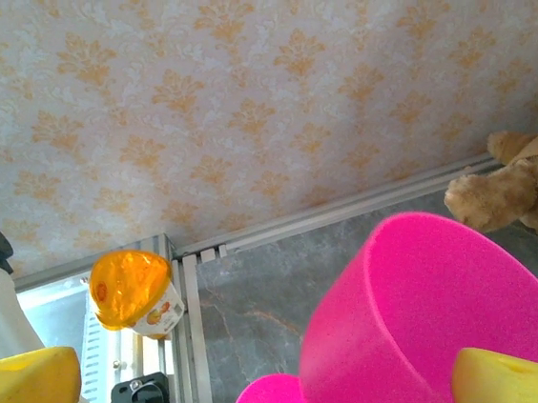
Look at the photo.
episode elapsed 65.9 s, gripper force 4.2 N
Q1. Does the teddy bear at (518, 186) lie on the left-hand or right-hand side of the gripper?
A1. Right.

Q2. Sideways distance, fingertips to the orange-lidded container at (134, 291)?
A2. 14.6 centimetres left.

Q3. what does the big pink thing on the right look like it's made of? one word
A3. Plastic

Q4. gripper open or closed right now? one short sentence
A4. The gripper is open.

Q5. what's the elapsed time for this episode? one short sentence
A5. The elapsed time is 65.9 s.

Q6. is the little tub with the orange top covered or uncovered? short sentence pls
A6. It's covered by its orange top.

